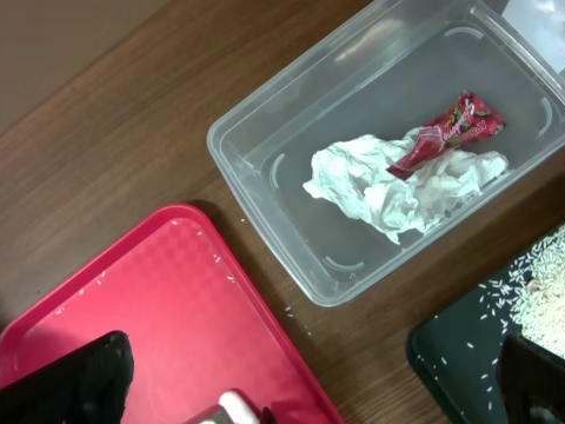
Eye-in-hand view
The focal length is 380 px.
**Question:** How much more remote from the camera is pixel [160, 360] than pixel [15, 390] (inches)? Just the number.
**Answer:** 13.7

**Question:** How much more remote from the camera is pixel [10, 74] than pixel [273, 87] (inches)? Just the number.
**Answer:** 8.3

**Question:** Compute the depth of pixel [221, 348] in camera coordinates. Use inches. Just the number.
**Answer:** 15.8

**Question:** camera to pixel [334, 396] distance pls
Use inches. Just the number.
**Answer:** 14.4

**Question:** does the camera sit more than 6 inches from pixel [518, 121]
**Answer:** yes

